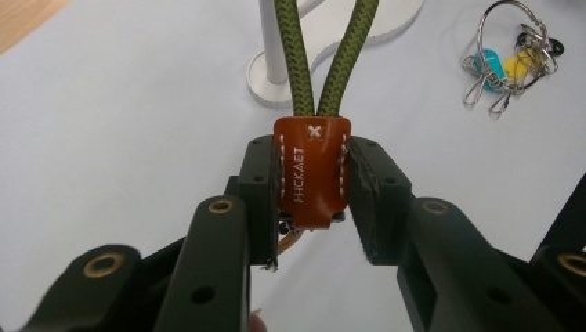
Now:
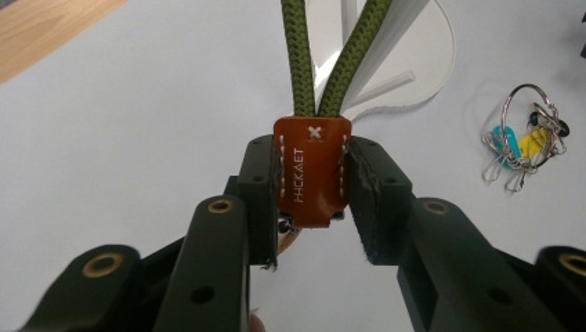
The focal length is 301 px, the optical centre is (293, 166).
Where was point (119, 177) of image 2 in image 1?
[106, 122]
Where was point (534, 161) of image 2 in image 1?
[520, 81]
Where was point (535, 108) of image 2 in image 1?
[523, 29]
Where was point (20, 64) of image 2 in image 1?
[21, 35]
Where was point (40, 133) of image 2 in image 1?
[38, 88]
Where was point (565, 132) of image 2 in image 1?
[559, 50]
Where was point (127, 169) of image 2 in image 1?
[113, 114]
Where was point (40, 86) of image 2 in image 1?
[36, 49]
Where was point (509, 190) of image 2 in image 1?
[494, 112]
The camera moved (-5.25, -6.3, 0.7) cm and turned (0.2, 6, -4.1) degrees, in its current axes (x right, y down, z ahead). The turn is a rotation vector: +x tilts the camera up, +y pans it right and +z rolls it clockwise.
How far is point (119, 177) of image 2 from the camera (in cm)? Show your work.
In image 1: (106, 122)
Lens distortion: small
With the camera's turn undone = (106, 122) rotated by (-0.2, -6, 4.1) degrees = (63, 104)
Shift in y = 104 - 177 = -73 px
Pixels from centre = 104 - 166 = -62 px
Depth = (focal length * move down - pixels from centre * move ahead) / shift = (301 * (-6.3) - (-62) * 0.7) / (-73) = (-1896.3 - (-43.4)) / (-73) = -1852.9 / (-73) = 25.4 cm
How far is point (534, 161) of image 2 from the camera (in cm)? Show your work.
In image 1: (520, 81)
Lens distortion: small
With the camera's turn undone = (520, 81) rotated by (-0.2, -6, 4.1) degrees = (479, 102)
Shift in y = 102 - 161 = -59 px
Pixels from centre = 102 - 166 = -64 px
Depth = (focal length * move down - pixels from centre * move ahead) / shift = (301 * (-6.3) - (-64) * 0.7) / (-59) = (-1896.3 - (-44.8)) / (-59) = -1851.5 / (-59) = 31.4 cm
